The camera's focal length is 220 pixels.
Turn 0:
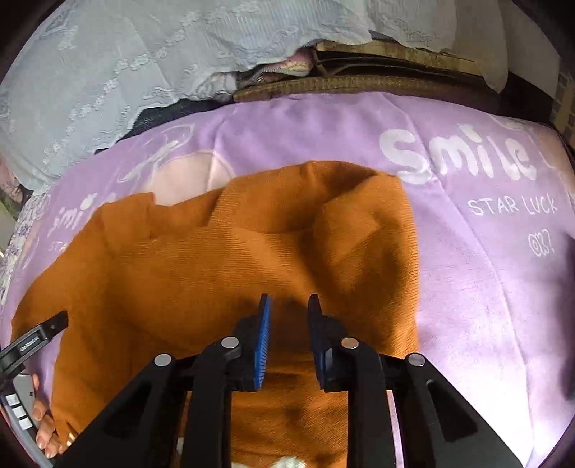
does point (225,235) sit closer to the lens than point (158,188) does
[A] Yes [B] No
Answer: [A]
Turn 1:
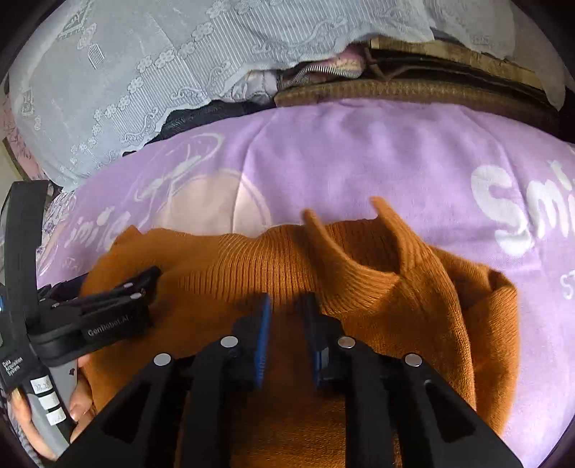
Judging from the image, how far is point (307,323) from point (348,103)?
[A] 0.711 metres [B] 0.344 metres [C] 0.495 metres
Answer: [B]
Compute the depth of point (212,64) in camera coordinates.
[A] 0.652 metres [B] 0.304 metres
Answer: [B]
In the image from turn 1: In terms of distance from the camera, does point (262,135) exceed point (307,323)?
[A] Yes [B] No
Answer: [A]
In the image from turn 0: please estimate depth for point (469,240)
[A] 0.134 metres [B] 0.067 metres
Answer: [A]
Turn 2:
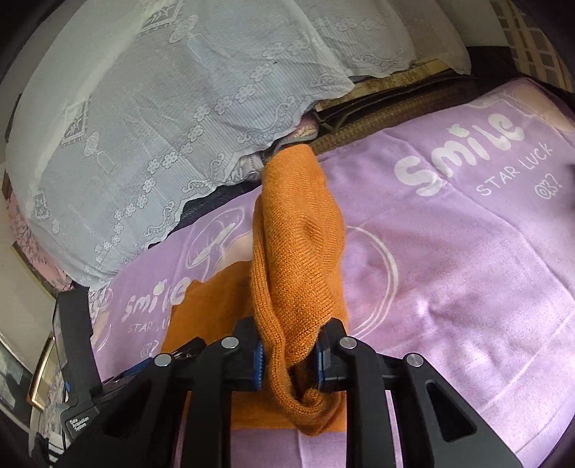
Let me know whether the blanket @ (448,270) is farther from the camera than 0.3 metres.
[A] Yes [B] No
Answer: [B]
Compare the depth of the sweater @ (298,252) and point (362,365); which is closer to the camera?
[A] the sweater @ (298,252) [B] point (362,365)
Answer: [B]
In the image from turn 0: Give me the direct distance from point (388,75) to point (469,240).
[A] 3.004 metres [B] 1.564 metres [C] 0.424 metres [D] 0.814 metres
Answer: [C]
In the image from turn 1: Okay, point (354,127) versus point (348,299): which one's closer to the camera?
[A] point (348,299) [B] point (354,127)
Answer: [A]
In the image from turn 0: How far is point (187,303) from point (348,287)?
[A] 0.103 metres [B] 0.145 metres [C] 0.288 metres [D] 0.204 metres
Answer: [A]
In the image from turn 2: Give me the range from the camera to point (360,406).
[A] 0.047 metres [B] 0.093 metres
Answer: [A]
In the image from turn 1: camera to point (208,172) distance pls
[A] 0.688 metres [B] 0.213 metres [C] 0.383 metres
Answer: [B]
